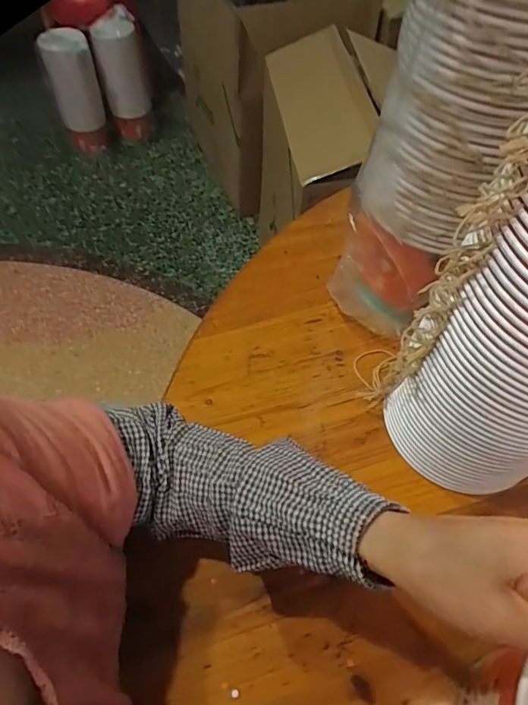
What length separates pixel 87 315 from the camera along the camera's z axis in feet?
4.764

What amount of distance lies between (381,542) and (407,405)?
0.210 metres

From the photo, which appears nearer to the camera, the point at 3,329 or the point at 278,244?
the point at 278,244

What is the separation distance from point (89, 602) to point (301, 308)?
0.393 metres

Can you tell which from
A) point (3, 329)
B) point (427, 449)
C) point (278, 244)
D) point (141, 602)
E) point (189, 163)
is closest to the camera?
point (141, 602)

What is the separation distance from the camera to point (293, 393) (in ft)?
1.718

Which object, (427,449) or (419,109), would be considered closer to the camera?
(419,109)

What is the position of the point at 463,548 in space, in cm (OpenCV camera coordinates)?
(10.3, 10.1, 24.3)

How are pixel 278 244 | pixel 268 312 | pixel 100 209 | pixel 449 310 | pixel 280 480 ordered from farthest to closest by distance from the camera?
1. pixel 100 209
2. pixel 278 244
3. pixel 268 312
4. pixel 449 310
5. pixel 280 480

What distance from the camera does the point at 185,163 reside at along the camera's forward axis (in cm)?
189.2

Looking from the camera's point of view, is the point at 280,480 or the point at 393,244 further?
the point at 393,244

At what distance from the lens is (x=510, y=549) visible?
238 millimetres

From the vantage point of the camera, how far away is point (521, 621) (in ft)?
0.759

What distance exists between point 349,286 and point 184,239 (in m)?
1.216

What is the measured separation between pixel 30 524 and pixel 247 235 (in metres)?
1.597

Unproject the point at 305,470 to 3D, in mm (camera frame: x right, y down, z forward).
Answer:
(28, 80, 320)

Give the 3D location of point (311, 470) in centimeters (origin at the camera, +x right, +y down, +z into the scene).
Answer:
(3.2, 8.0, 32.0)

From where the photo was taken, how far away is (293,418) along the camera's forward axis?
0.511m

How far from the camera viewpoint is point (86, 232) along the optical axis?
5.196ft

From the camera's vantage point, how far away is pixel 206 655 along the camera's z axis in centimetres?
38.4

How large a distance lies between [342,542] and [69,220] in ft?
5.237

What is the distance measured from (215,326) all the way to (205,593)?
288mm

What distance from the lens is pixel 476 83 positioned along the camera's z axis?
0.347m
